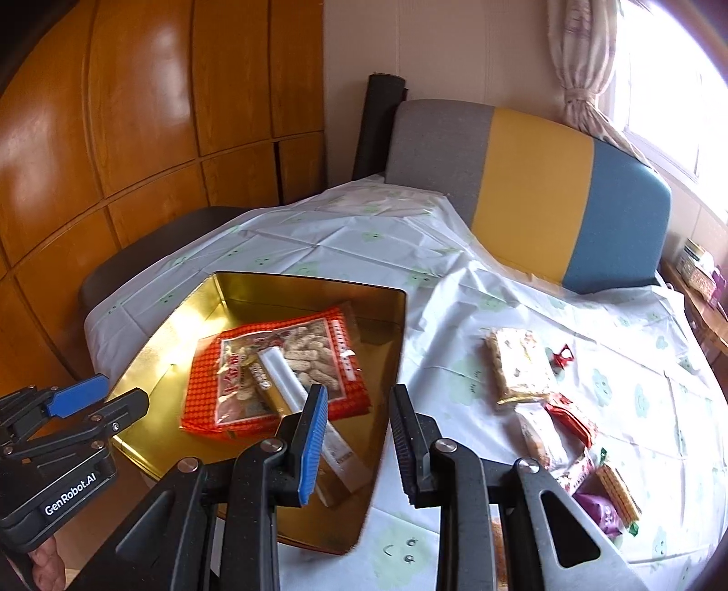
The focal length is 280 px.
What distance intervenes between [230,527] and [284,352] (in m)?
0.25

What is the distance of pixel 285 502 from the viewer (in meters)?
0.06

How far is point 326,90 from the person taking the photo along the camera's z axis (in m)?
1.09

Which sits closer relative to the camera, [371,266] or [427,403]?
[427,403]

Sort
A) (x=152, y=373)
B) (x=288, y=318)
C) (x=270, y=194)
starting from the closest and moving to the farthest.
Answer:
(x=152, y=373)
(x=288, y=318)
(x=270, y=194)

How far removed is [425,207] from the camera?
2.259 feet

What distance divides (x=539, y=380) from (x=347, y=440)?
0.21 m

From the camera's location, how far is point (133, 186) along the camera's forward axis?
589 mm

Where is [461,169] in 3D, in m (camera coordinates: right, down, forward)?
(0.355, -0.508, 0.816)

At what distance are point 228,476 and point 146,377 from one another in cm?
28.2

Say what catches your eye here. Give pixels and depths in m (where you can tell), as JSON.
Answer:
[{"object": "purple packet", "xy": [601, 512]}, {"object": "checked yellow bar", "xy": [619, 493]}, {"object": "pale cracker pack", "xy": [519, 368], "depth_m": 0.268}, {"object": "small red wrapped sweet", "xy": [562, 356], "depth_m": 0.300}]

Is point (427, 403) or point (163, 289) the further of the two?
point (163, 289)

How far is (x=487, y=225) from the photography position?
33.41 inches

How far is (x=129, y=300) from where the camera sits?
0.40 metres

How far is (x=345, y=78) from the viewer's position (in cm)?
101.0

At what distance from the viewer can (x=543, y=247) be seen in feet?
2.52

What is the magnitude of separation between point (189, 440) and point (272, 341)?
0.477 ft

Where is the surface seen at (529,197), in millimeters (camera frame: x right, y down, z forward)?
(564, -393, 728)
